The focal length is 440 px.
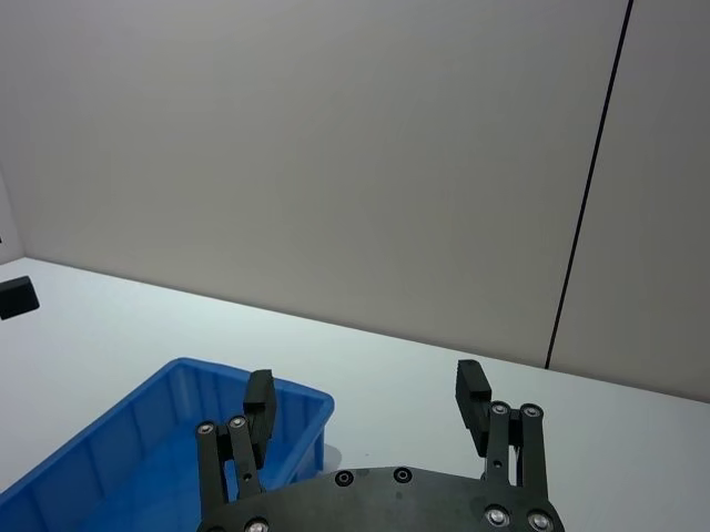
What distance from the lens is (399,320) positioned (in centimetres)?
63.0

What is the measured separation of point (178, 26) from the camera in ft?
1.920

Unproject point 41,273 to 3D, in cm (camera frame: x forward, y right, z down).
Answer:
(79.3, -57.0, 1.2)

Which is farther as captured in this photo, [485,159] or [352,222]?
[352,222]

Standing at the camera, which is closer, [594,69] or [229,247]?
[594,69]

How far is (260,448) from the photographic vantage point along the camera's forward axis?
139mm

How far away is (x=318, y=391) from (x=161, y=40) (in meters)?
0.528

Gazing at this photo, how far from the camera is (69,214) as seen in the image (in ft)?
2.600

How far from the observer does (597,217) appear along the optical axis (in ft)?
1.607

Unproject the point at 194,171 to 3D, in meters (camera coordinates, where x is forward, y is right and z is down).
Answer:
(0.663, -0.240, -0.145)

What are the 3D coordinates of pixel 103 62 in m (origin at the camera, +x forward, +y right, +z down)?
(0.648, -0.372, -0.306)

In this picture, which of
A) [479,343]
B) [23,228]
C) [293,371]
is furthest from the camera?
[23,228]

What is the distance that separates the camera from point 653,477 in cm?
40.9

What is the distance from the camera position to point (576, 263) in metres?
0.516

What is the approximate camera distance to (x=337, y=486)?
102 millimetres

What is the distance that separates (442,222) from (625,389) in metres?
0.302

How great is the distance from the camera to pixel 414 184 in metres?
0.553

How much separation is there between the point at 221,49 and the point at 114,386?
1.477ft

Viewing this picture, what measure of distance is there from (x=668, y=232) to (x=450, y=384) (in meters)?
0.293

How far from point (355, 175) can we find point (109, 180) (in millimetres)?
440

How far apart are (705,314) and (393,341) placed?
367 mm

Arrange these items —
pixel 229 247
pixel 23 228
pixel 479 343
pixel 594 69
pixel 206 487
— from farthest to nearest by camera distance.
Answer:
1. pixel 23 228
2. pixel 229 247
3. pixel 479 343
4. pixel 594 69
5. pixel 206 487

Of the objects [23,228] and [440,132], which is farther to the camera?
[23,228]
